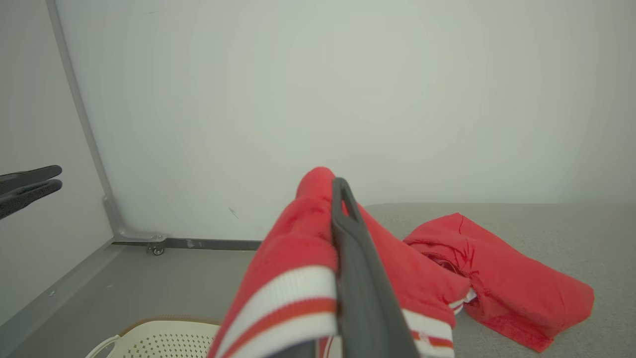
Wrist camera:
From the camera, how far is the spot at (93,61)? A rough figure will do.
78 centimetres.

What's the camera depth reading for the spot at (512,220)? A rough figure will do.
50 centimetres.

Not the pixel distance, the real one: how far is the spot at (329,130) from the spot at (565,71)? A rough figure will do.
70 centimetres.

